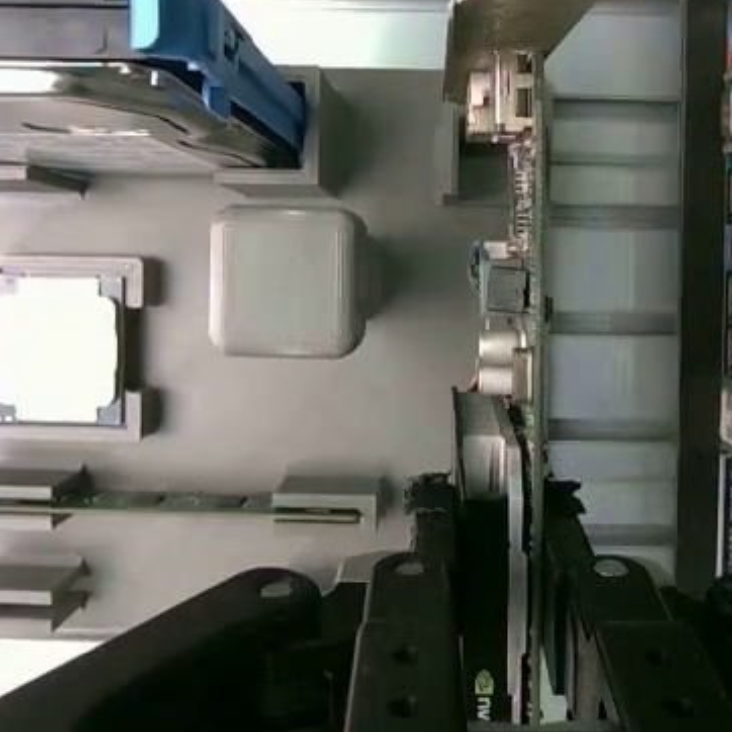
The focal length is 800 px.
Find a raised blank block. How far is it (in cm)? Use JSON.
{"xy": [290, 282], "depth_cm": 15.0}
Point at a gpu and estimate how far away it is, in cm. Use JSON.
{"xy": [514, 286], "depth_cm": 14.8}
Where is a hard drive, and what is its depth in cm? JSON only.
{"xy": [108, 73], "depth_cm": 14.4}
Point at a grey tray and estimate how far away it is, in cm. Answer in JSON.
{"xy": [391, 387], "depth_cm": 29.0}
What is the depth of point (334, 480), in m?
0.287
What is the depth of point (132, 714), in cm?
7.9
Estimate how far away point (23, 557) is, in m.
0.292
